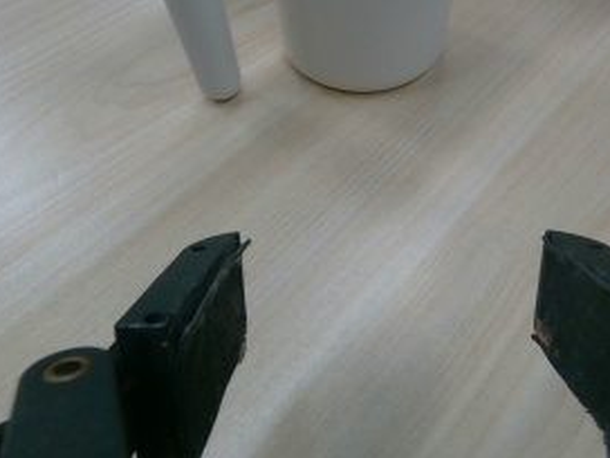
the toothbrush handle at 198,28 depth value: 6.9 inches
the cup at 364,14 depth value: 6.7 inches
the point at 28,209 depth value: 7.1 inches
the point at 590,97 depth value: 7.4 inches
the point at 590,452 depth value: 4.6 inches
the point at 319,88 depth value: 8.1 inches
the point at 229,3 depth from viewpoint: 9.8 inches
distance between the toothbrush handle at 198,28 and the cup at 364,14: 2.3 inches
